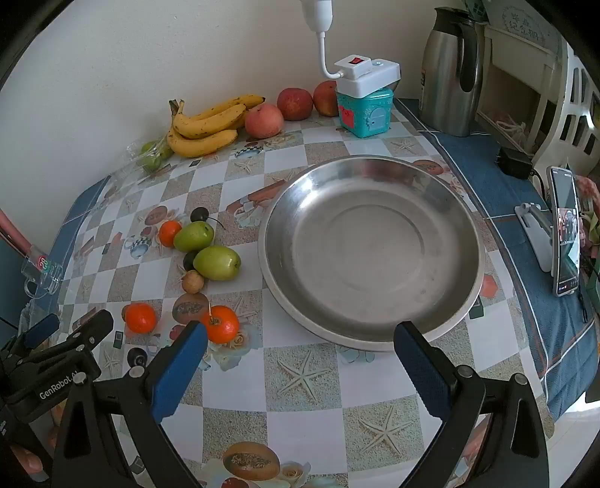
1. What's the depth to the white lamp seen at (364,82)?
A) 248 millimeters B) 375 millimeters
A
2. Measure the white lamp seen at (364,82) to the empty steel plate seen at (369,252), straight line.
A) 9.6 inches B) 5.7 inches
A
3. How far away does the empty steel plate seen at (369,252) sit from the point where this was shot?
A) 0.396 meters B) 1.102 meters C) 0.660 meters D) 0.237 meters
D
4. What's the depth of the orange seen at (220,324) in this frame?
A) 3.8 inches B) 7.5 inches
B
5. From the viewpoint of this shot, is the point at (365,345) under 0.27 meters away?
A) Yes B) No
A
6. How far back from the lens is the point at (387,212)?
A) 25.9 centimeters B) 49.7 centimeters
A
